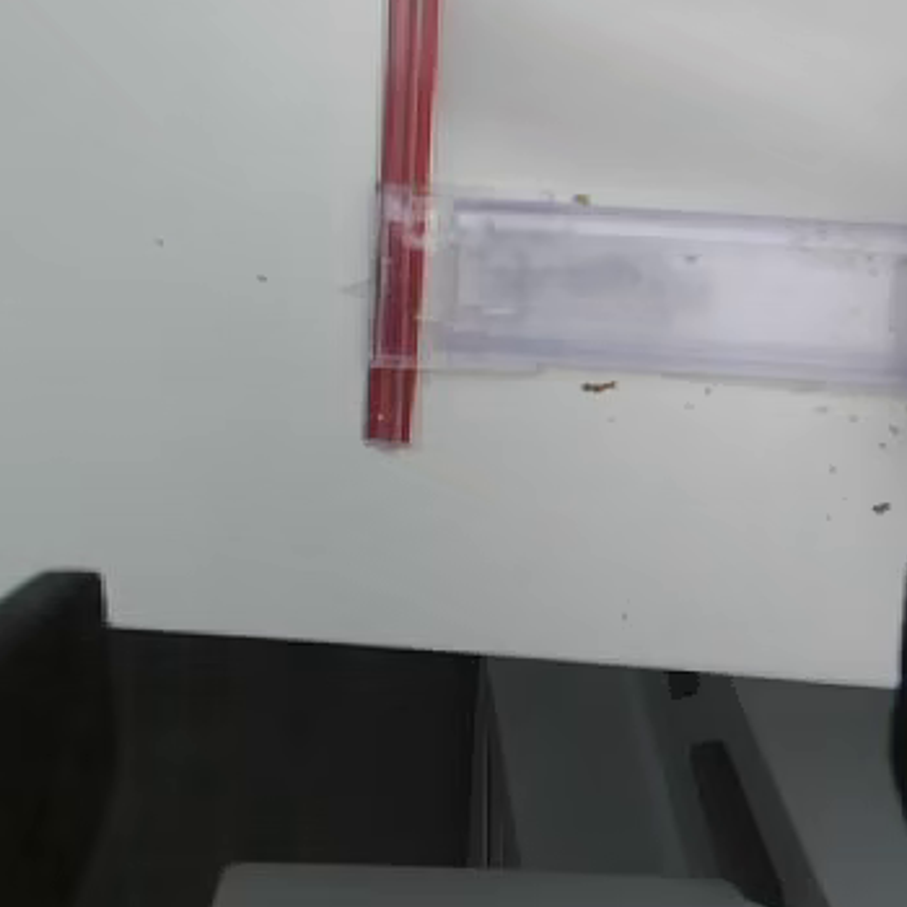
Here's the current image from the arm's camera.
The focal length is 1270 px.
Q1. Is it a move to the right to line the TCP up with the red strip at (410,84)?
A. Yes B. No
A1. B.

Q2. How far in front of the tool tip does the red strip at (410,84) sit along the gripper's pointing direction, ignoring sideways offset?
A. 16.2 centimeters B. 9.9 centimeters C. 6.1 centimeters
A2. A.

